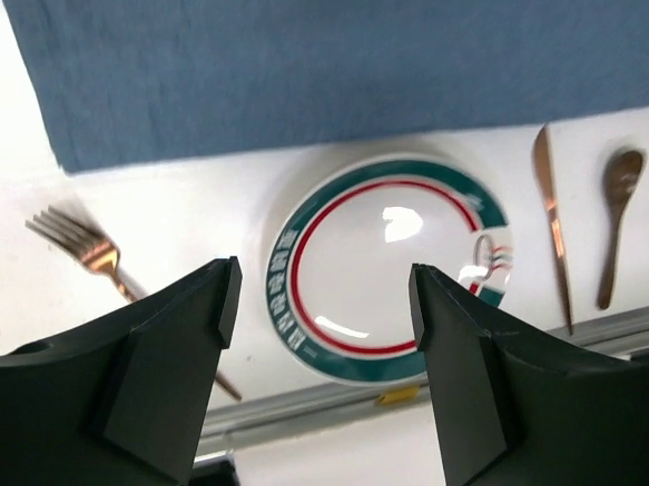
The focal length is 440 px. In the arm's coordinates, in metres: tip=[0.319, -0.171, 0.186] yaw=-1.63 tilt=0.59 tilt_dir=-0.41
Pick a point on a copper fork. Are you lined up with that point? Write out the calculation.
Copper fork: at (86, 244)
Where the gripper would land: (277, 168)
Gap right in the picture ≈ -0.132 m
Gap up in the picture ≈ -0.048 m
Picture right, in the arm's axes = (cos(yaw), sin(yaw)) = (cos(-1.63), sin(-1.63)) = (-0.059, -0.998)
Picture up, in the arm's axes = (-sin(yaw), cos(yaw)) = (0.998, -0.059)
Move = gap right * picture right + gap up * picture up = -0.132 * (-0.059, -0.998) + (-0.048) * (0.998, -0.059) = (-0.040, 0.135) m
New position = tip + move = (0.319, -0.171) + (-0.040, 0.135) = (0.279, -0.036) m
Length of the move = sqrt((-0.040)^2 + 0.135^2) = 0.141 m
Lined up (within 0.02 m)? 0.141 >= 0.02, so no
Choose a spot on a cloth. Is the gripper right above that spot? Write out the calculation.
Cloth: at (163, 55)
Where the gripper would land: (277, 168)
Gap right in the picture ≈ -0.067 m
Gap up in the picture ≈ 0.074 m
Picture right, in the arm's axes = (cos(yaw), sin(yaw)) = (cos(-1.63), sin(-1.63)) = (-0.059, -0.998)
Picture up, in the arm's axes = (-sin(yaw), cos(yaw)) = (0.998, -0.059)
Move = gap right * picture right + gap up * picture up = -0.067 * (-0.059, -0.998) + 0.074 * (0.998, -0.059) = (0.078, 0.063) m
New position = tip + move = (0.319, -0.171) + (0.078, 0.063) = (0.397, -0.108) m
Length of the move = sqrt(0.078^2 + 0.063^2) = 0.100 m
Lined up (within 0.02 m)? 0.100 >= 0.02, so no
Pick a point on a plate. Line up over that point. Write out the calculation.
Plate: at (387, 214)
Where the gripper would land: (277, 168)
Gap right in the picture ≈ 0.081 m
Gap up in the picture ≈ -0.038 m
Picture right, in the arm's axes = (cos(yaw), sin(yaw)) = (cos(-1.63), sin(-1.63)) = (-0.059, -0.998)
Picture up, in the arm's axes = (-sin(yaw), cos(yaw)) = (0.998, -0.059)
Move = gap right * picture right + gap up * picture up = 0.081 * (-0.059, -0.998) + (-0.038) * (0.998, -0.059) = (-0.043, -0.079) m
New position = tip + move = (0.319, -0.171) + (-0.043, -0.079) = (0.276, -0.250) m
Length of the move = sqrt((-0.043)^2 + (-0.079)^2) = 0.090 m
Lined up before the move (within 0.02 m)? 0.090 >= 0.02, so no
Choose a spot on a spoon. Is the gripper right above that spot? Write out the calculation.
Spoon: at (625, 166)
Where the gripper would land: (277, 168)
Gap right in the picture ≈ 0.278 m
Gap up in the picture ≈ -0.006 m
Picture right, in the arm's axes = (cos(yaw), sin(yaw)) = (cos(-1.63), sin(-1.63)) = (-0.059, -0.998)
Picture up, in the arm's axes = (-sin(yaw), cos(yaw)) = (0.998, -0.059)
Move = gap right * picture right + gap up * picture up = 0.278 * (-0.059, -0.998) + (-0.006) * (0.998, -0.059) = (-0.022, -0.277) m
New position = tip + move = (0.319, -0.171) + (-0.022, -0.277) = (0.297, -0.448) m
Length of the move = sqrt((-0.022)^2 + (-0.277)^2) = 0.278 m
Lined up (within 0.02 m)? 0.278 >= 0.02, so no
